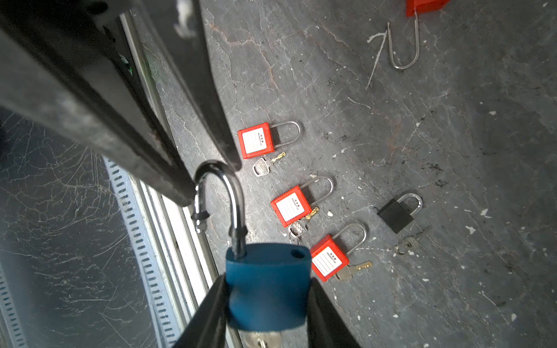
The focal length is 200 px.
**Tell me how far into the scene the spot at column 403, row 86 sits, measured from the camera. I need it in centimetres.**
24.7 cm.

**Which one is closer to the lens, the spot at column 66, row 216 or the padlock at column 268, row 268, in this image?**
Looks like the padlock at column 268, row 268.

**distance the spot at column 321, row 100 and the padlock at column 268, row 268
I need it in centimetres.**
~23.9 cm

**I'd like the distance from the camera to the spot at column 259, row 17. I need it in centimetres.**
Its depth is about 27.7 cm.

**11 cm — is the spot at column 289, row 110 closer than that to the camera? True or false?**
false

